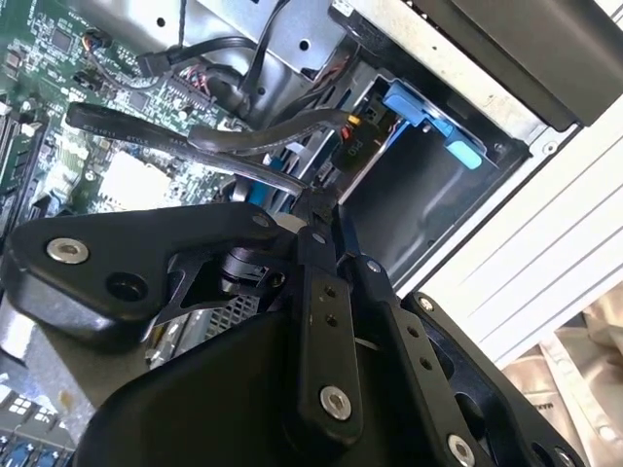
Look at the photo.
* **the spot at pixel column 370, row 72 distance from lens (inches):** 6.3
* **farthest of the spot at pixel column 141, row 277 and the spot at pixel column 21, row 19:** spot at pixel column 21, row 19
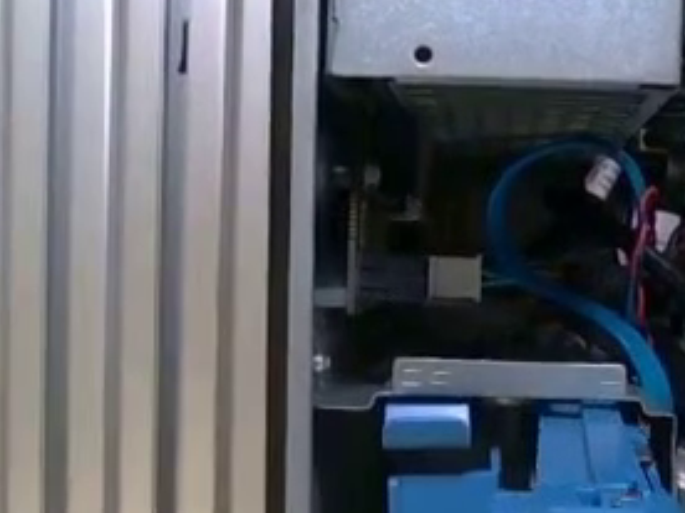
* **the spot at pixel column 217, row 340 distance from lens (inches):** 13.8
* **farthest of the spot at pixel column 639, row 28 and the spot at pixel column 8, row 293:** spot at pixel column 8, row 293
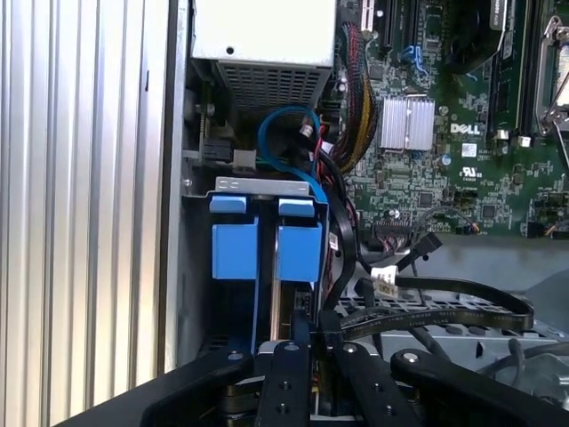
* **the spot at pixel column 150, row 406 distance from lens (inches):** 3.3
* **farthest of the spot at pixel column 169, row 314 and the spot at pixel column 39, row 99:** spot at pixel column 39, row 99
